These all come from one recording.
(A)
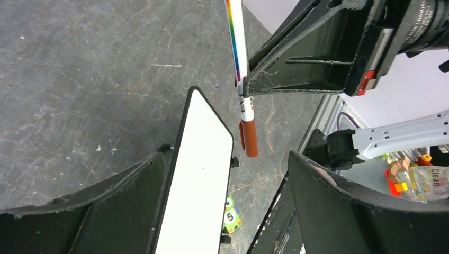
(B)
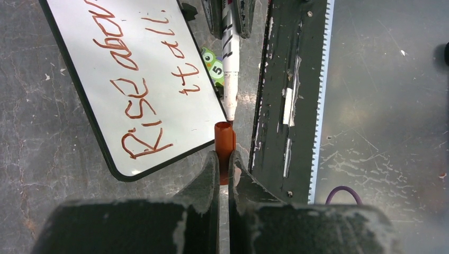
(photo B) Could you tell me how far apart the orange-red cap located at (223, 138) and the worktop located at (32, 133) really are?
It comes to 37.8cm.
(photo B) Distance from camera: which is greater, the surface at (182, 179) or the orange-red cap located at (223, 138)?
The surface at (182, 179) is the farther one.
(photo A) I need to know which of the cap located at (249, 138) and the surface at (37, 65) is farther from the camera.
The surface at (37, 65) is the more distant one.
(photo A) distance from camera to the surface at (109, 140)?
Its depth is about 40.9cm.
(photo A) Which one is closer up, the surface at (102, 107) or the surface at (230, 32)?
The surface at (230, 32) is nearer the lens.
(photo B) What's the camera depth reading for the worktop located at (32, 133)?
Roughly 35.7cm.
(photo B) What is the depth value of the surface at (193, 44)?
38.3cm or so.
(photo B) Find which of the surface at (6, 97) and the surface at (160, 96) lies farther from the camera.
The surface at (6, 97), I'd say.
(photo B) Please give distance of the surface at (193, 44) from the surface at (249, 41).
Around 11.0cm.
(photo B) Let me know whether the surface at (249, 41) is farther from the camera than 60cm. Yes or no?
no
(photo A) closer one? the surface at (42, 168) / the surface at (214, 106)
The surface at (42, 168) is the nearer one.
